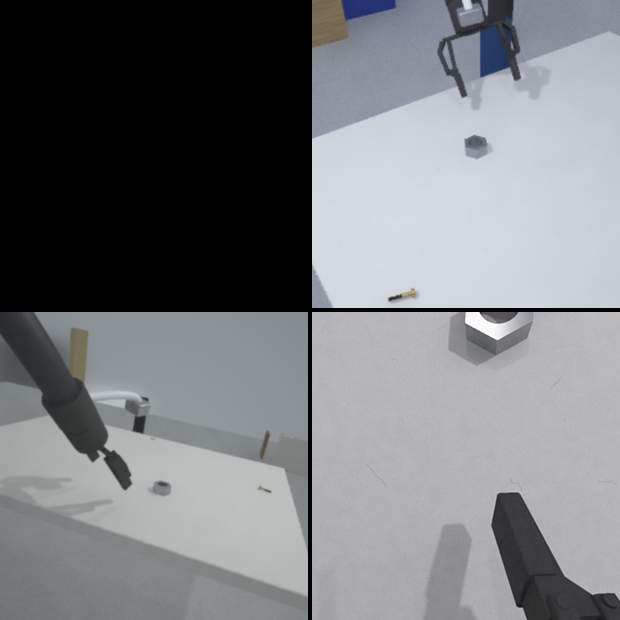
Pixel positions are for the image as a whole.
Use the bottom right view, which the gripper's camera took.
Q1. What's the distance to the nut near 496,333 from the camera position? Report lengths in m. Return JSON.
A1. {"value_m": 0.179}

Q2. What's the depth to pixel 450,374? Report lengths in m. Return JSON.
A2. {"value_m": 0.199}

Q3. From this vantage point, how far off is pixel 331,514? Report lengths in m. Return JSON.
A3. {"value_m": 0.194}

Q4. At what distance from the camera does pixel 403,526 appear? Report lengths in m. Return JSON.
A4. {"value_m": 0.192}

